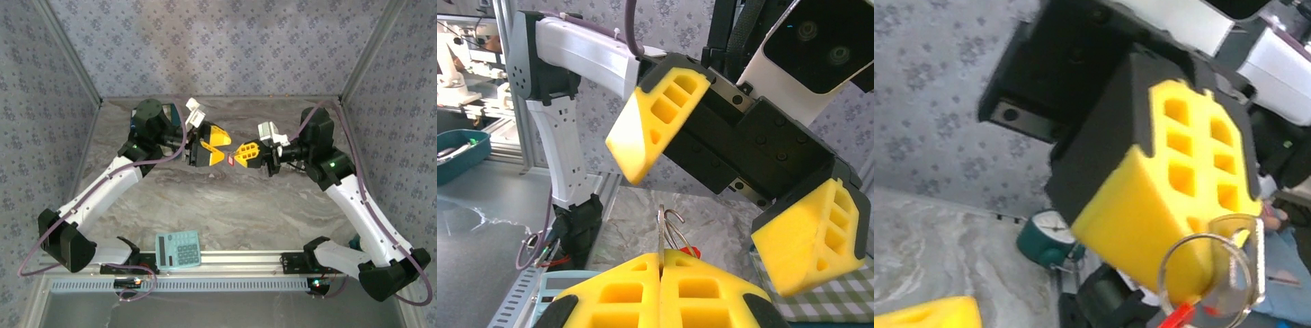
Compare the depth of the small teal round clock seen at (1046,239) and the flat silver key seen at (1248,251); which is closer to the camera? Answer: The flat silver key
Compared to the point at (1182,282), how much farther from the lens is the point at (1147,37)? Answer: ~3.9 centimeters
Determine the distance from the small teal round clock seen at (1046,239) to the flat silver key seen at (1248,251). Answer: ~58.2 centimeters
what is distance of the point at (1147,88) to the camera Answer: ~12.8 centimeters
